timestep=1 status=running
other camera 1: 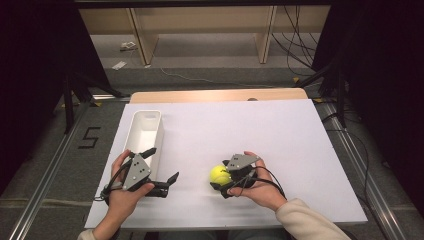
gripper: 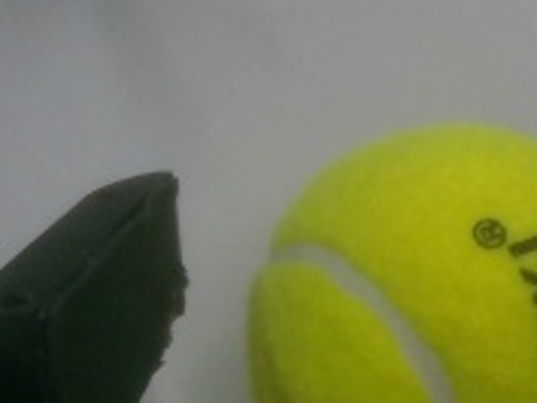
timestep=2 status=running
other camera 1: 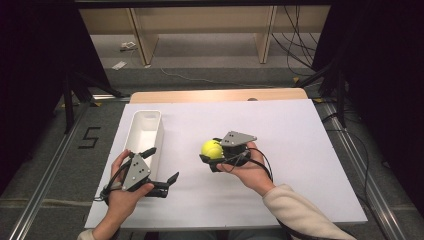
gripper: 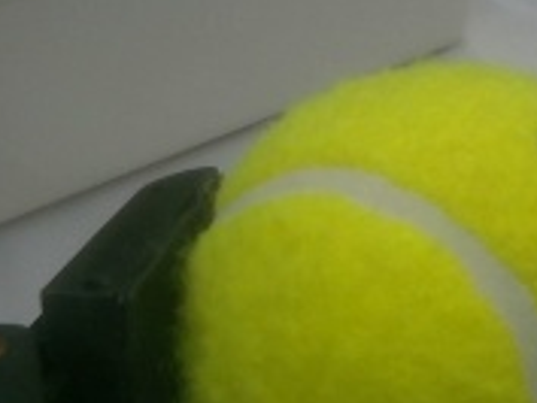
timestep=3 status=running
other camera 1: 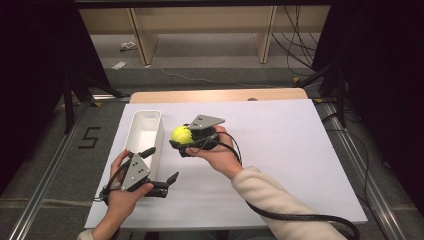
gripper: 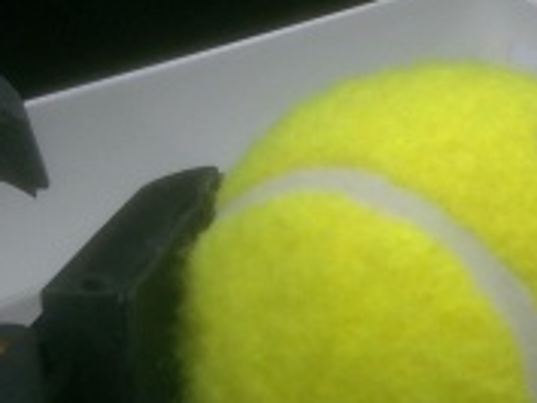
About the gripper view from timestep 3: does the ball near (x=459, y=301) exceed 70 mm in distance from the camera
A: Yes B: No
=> B: No
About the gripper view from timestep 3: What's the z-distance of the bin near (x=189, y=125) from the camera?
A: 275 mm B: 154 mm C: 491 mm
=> A: 275 mm
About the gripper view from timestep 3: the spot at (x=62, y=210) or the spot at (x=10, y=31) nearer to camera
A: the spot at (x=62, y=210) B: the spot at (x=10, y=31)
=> A: the spot at (x=62, y=210)
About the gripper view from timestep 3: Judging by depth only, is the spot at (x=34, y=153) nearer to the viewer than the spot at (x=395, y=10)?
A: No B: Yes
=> B: Yes
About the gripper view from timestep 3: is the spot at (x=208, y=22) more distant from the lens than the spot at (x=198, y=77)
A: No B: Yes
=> B: Yes
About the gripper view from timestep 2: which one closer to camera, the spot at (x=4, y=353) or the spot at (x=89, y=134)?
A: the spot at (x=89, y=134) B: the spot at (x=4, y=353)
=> B: the spot at (x=4, y=353)
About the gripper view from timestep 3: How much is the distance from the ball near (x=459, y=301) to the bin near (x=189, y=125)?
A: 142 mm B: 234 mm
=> B: 234 mm
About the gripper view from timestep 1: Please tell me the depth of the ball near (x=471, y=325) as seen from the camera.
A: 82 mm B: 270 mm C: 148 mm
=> A: 82 mm
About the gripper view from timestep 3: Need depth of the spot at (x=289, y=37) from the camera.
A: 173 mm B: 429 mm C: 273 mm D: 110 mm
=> C: 273 mm
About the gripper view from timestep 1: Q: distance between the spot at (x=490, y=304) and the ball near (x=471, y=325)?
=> 4 mm.
